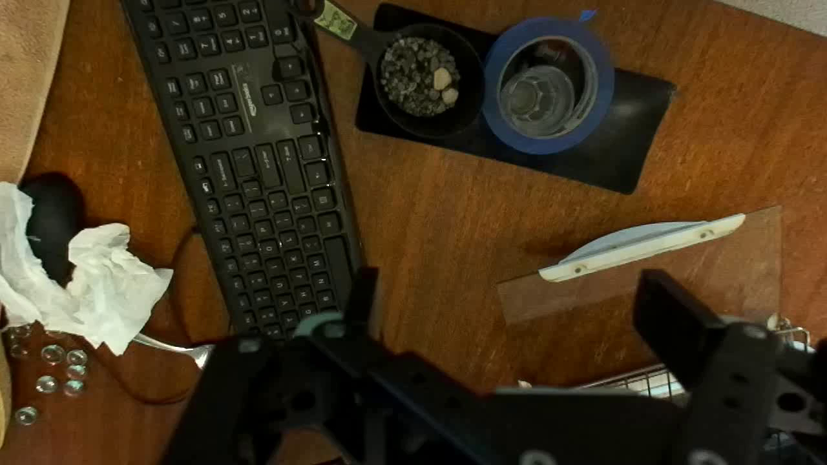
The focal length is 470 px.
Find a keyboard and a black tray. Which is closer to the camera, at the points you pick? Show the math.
Keyboard: at (225, 50), depth ~ 38.2 cm
Black tray: at (601, 163), depth ~ 42.6 cm
Depths: 38.2 < 42.6
Closer: keyboard
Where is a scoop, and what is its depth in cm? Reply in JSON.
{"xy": [351, 26], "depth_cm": 33.9}
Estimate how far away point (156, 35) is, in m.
0.372
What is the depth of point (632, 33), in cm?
41.0
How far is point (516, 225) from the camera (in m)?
0.467
